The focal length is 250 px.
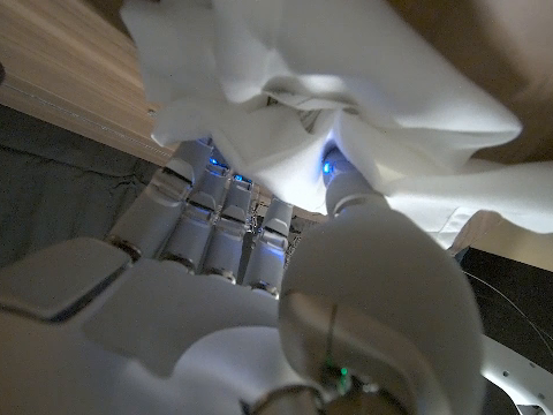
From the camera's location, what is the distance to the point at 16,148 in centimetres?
53.5

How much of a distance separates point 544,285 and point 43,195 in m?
2.52

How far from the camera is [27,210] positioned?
1.911 ft

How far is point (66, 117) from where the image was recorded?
14.57 inches

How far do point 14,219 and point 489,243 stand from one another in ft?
7.69

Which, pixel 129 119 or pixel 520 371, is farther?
pixel 520 371

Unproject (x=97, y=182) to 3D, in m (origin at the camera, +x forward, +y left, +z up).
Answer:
(0.681, 0.495, 0.063)

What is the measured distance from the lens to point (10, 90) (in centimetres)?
30.2

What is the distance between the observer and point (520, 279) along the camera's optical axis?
1696mm

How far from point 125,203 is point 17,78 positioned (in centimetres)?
57.5

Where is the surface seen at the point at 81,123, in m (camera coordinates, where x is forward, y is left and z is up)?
(0.393, 0.310, 0.122)

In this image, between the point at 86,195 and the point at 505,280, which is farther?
the point at 505,280

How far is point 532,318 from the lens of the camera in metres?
1.59

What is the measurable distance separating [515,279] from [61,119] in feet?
7.70

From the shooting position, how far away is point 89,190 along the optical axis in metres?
0.67

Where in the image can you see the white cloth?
(339,104)

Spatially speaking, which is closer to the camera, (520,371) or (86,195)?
(520,371)

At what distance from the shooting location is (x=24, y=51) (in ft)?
0.54
